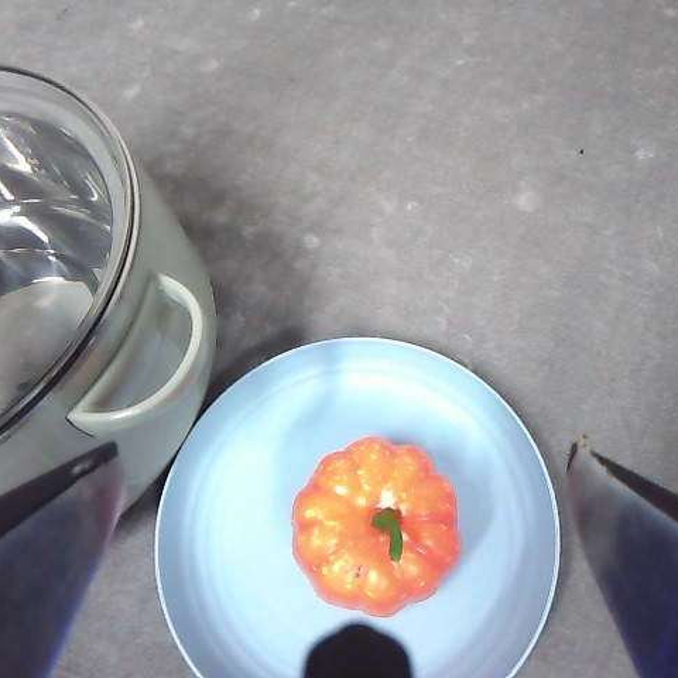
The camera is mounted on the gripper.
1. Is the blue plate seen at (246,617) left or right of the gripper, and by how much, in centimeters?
5.1 centimeters left or so.
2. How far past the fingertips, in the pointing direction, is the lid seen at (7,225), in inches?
10.2 inches.
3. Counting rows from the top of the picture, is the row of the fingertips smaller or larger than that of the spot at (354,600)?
The row number is smaller for the fingertips.
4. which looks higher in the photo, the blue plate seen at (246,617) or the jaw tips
In the photo, the jaw tips appear higher than the blue plate seen at (246,617).
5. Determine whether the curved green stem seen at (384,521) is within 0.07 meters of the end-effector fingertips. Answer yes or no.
no
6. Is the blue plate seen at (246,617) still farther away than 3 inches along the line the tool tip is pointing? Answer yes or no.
yes
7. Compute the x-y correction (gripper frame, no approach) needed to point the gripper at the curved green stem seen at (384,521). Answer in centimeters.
Shift 1.7 centimeters right and 10.5 centimeters down.
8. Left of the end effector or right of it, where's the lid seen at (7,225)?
For the lid seen at (7,225), it's left.
